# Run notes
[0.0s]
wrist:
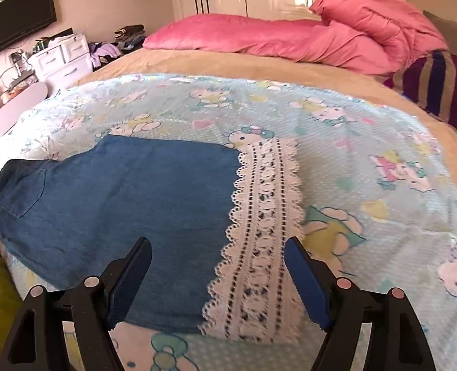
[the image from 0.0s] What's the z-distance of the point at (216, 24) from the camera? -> 88.9 centimetres
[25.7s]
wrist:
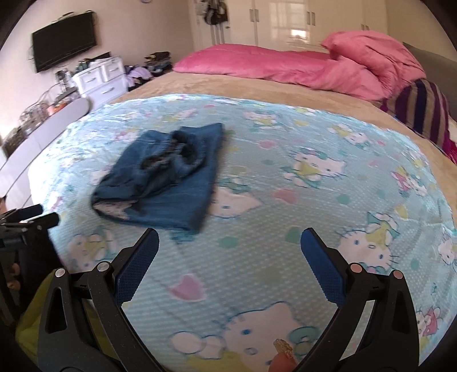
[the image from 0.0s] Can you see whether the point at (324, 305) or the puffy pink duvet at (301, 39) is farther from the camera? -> The puffy pink duvet at (301, 39)
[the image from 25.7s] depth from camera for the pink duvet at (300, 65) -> 63.4 centimetres
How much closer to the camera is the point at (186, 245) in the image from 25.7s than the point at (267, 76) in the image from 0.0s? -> 31.2 centimetres
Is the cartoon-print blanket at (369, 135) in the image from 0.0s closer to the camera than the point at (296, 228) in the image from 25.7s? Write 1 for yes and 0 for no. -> 0
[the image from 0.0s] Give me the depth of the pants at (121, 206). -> 20.8 centimetres
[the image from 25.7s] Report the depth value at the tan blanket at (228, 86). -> 68.1 centimetres
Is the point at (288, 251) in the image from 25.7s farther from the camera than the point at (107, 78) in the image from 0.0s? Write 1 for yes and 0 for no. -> 0
